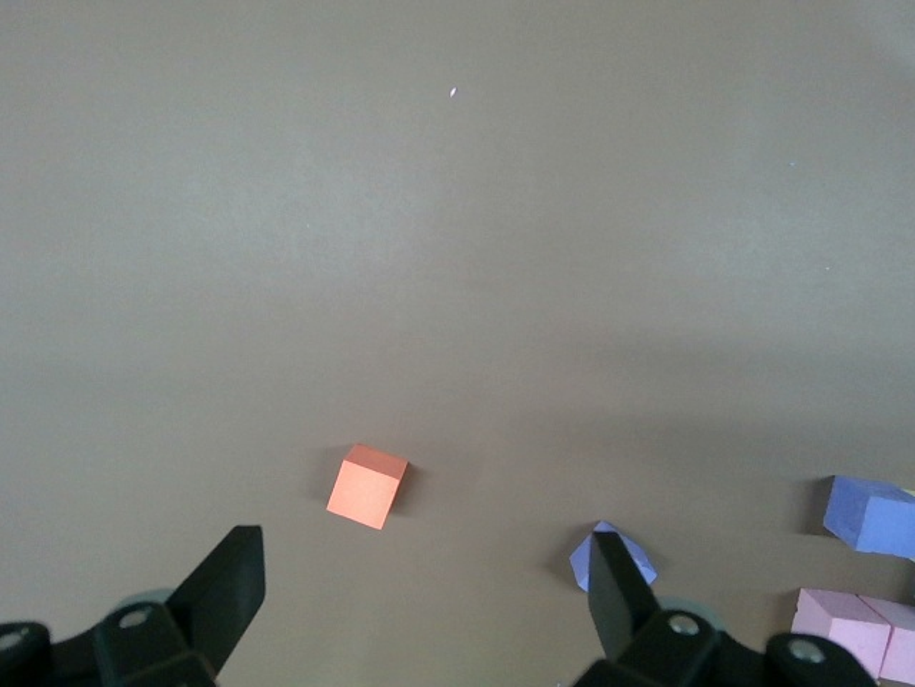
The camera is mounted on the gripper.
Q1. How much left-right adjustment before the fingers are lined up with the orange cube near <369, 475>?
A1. Left 86 mm

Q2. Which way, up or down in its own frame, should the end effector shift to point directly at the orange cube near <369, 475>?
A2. Down

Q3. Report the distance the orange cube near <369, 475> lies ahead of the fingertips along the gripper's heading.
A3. About 403 mm

